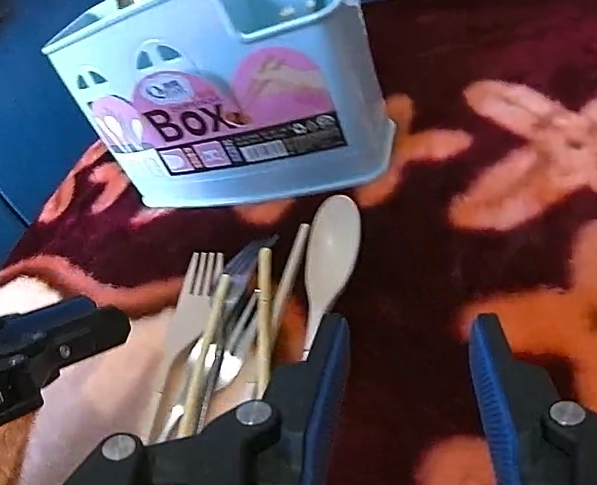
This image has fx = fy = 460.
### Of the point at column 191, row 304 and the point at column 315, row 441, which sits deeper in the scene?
The point at column 191, row 304, I'd say.

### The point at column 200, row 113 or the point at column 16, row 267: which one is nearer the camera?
The point at column 200, row 113, it seems.

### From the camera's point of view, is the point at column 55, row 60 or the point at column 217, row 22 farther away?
It's the point at column 55, row 60.

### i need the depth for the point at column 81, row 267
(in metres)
The depth is 0.31 meters.

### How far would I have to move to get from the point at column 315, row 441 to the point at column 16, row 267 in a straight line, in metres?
0.37 meters

